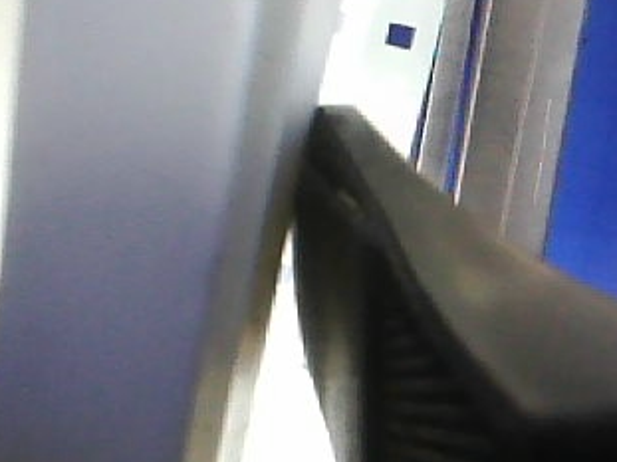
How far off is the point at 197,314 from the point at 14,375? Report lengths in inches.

0.6

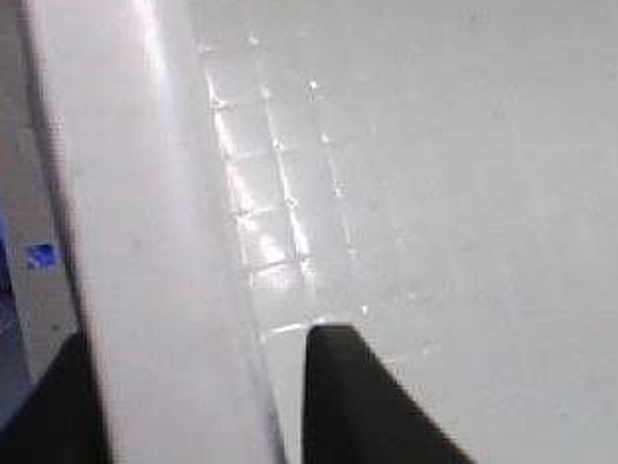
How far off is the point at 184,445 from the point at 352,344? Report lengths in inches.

1.3

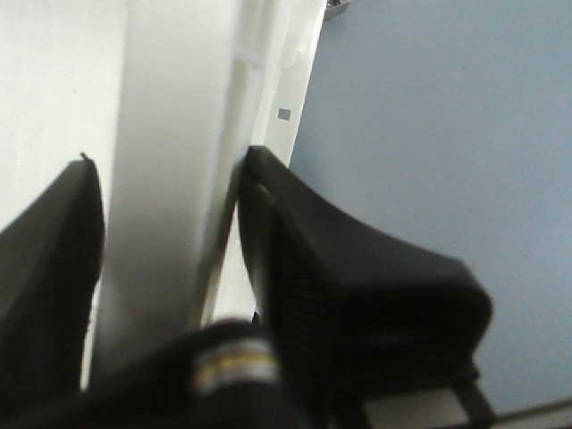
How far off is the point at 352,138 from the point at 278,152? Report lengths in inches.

28.3

